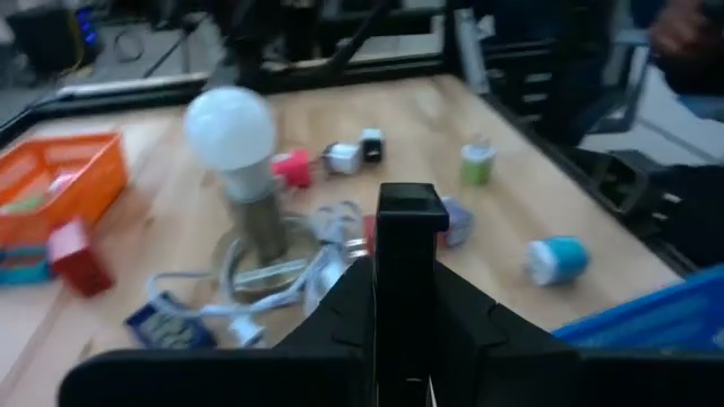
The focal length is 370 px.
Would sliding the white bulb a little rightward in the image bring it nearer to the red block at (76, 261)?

No

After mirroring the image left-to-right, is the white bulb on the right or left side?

Right

